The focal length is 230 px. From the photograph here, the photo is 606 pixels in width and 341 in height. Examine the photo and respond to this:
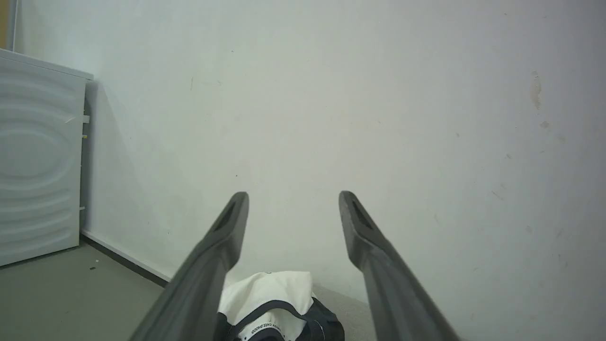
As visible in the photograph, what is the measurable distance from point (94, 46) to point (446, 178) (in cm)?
158.8

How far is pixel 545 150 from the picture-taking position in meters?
0.506

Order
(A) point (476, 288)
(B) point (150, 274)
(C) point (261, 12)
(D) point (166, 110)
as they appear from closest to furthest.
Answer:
(A) point (476, 288)
(C) point (261, 12)
(D) point (166, 110)
(B) point (150, 274)

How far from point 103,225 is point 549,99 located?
5.737 feet

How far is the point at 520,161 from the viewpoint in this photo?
20.69 inches

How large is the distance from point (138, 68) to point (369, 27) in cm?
95.0

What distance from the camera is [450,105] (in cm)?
57.4

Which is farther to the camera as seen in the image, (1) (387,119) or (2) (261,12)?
(2) (261,12)

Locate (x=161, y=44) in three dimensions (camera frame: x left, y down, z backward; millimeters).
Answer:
(564, -484, -930)

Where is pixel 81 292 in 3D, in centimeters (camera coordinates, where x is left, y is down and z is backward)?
(92.1, 54.0, -94.1)

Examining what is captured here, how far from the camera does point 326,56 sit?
0.682 m

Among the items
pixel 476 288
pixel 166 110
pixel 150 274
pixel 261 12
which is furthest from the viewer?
pixel 150 274

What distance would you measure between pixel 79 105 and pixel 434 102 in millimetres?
1432

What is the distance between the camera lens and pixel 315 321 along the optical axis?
34.7cm

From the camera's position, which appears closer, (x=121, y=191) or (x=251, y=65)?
(x=251, y=65)

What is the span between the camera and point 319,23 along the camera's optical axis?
0.682 metres

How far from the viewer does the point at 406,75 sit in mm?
607

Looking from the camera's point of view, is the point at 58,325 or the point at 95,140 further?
the point at 95,140

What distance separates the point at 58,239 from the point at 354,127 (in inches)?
58.04

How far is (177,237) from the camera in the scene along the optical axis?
95.8cm

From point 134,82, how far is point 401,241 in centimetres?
120.2

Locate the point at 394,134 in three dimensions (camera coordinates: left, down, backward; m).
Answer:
(-0.249, -0.079, -0.628)

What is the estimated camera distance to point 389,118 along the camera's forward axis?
0.630 metres
